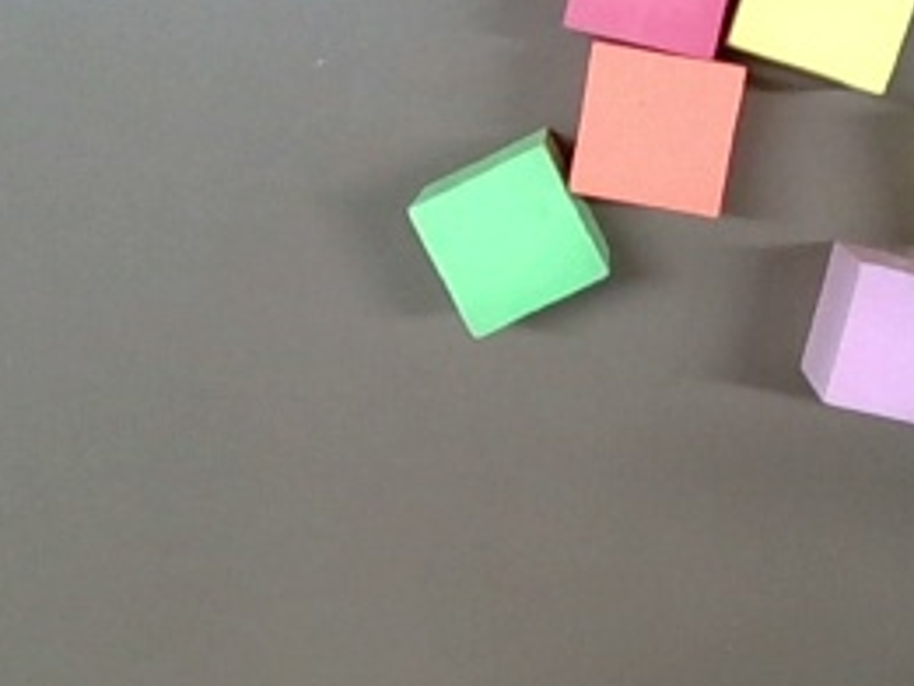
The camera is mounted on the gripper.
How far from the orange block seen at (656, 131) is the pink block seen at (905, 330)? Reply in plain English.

distance from the pink block seen at (905, 330) to the orange block seen at (656, 131) is roughly 126 millimeters

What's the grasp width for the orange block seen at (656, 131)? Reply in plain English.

The width of the orange block seen at (656, 131) is 60 millimeters.

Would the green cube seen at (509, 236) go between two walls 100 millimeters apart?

yes

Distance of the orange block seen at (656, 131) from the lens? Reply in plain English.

The camera is separated from the orange block seen at (656, 131) by 527 millimeters.

